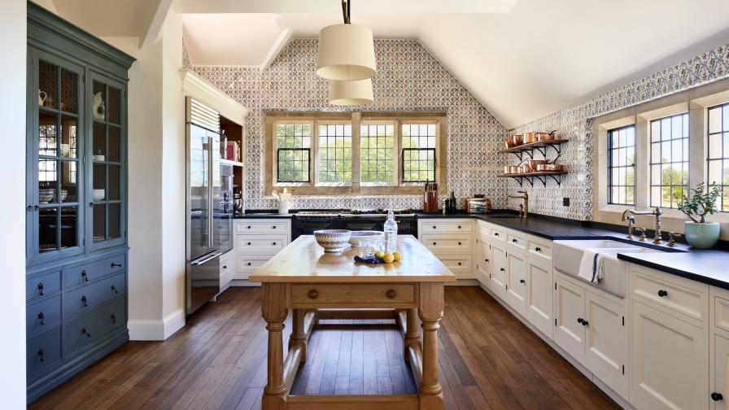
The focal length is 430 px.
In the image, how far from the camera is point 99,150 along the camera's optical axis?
3.42m

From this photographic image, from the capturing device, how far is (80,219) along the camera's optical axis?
3.17 m

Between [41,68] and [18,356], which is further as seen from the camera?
[41,68]

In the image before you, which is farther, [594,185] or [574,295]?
[594,185]

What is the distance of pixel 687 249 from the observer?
9.10 ft

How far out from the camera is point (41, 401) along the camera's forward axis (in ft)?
8.87

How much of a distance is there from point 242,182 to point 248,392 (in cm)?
415

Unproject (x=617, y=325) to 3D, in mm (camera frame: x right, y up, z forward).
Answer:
(1561, -744, 2646)

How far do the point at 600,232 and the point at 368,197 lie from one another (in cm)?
352

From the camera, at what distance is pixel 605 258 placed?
8.98ft

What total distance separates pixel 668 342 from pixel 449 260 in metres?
3.78

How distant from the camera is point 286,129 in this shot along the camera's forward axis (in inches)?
263

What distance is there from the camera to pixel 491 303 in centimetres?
512

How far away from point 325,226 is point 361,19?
2817 mm

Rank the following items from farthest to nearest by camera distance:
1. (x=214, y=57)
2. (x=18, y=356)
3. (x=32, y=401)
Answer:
(x=214, y=57) → (x=32, y=401) → (x=18, y=356)

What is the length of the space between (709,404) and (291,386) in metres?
2.22

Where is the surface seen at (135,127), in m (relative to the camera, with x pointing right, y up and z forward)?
(-2.01, 0.68, 3.78)

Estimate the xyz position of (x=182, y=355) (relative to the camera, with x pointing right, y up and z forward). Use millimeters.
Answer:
(-1460, -1212, 3449)

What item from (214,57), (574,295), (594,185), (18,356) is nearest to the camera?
(18,356)

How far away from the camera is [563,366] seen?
325 cm

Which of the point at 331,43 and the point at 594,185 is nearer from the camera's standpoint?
the point at 331,43

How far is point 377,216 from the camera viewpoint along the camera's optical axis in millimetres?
5863

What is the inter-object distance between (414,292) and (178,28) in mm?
3504
